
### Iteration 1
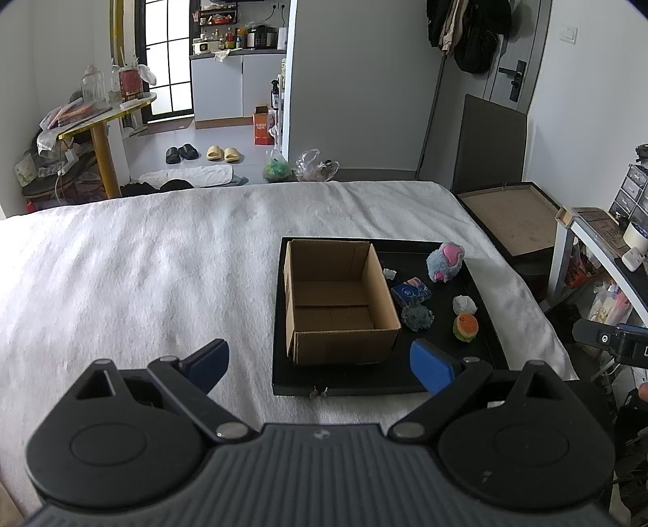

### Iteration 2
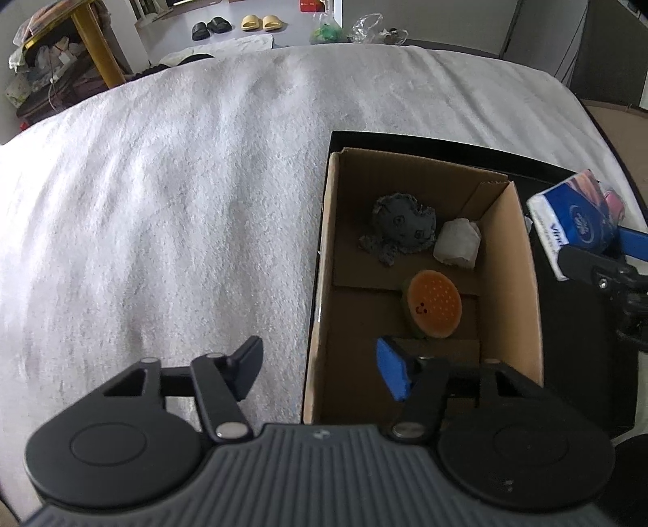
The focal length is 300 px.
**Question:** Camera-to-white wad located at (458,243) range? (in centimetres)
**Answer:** 24.0 centimetres

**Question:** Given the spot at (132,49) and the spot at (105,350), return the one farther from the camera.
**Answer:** the spot at (132,49)

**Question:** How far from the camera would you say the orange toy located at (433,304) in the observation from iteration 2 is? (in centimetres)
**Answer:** 22.2 centimetres

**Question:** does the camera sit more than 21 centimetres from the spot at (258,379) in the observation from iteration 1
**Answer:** yes

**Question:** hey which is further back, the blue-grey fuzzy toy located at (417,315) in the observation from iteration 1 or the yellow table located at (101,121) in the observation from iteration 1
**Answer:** the yellow table

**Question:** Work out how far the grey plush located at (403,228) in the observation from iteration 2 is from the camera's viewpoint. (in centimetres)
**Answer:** 24.7 centimetres

